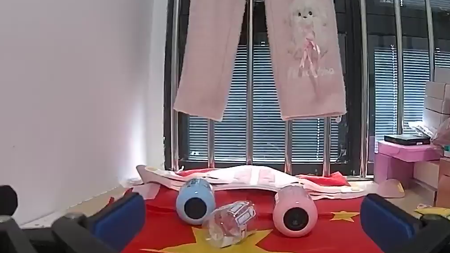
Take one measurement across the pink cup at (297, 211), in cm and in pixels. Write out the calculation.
Actual size: about 7.7 cm
Edge pixels: (273, 211), (316, 211)
Size in the image = 316 - 273 = 43 px
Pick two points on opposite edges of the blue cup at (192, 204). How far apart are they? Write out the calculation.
Actual size: about 9.2 cm
Edge pixels: (180, 218), (210, 184)
Size in the image = sqrt((210 - 180)^2 + (218 - 184)^2) = 45 px
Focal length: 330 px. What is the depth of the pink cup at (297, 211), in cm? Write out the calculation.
Distance from the camera = focal length * actual size / size in the image = 330 * 7.7 / 43 = 59.1 cm
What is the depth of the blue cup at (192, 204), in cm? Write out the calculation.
Distance from the camera = focal length * actual size / size in the image = 330 * 9.2 / 45 = 67.5 cm
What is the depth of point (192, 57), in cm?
102.6
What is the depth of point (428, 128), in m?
0.923
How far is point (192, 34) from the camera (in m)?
1.032
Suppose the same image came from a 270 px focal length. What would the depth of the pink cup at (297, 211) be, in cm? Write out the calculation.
Distance from the camera = focal length * actual size / size in the image = 270 * 7.7 / 43 = 48.3 cm
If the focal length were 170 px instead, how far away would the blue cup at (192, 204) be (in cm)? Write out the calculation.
Distance from the camera = focal length * actual size / size in the image = 170 * 9.2 / 45 = 34.8 cm
